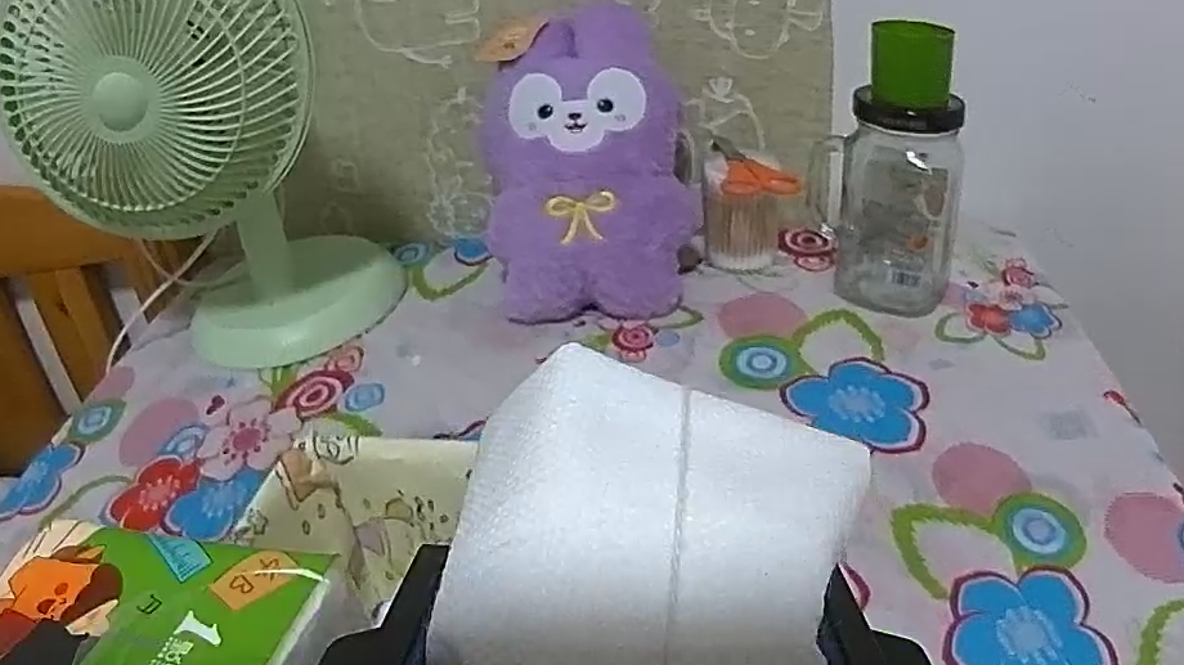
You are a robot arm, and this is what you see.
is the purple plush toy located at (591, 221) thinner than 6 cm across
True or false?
false
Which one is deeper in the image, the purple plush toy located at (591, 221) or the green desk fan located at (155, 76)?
purple plush toy
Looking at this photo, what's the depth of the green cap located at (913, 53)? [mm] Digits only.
412
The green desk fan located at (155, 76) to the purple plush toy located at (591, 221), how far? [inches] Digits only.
10.8
